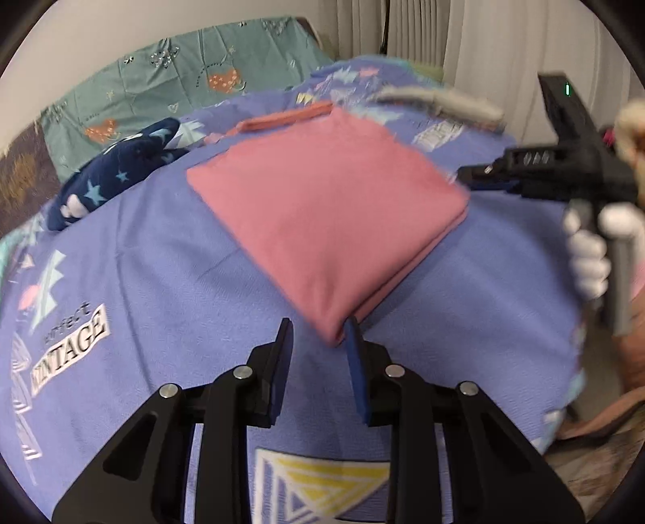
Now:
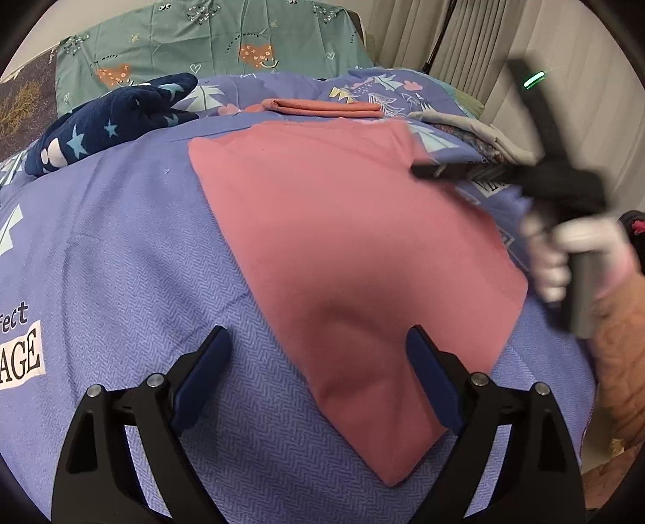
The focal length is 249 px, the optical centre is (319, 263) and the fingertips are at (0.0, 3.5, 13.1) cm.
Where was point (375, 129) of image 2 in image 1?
[323, 125]
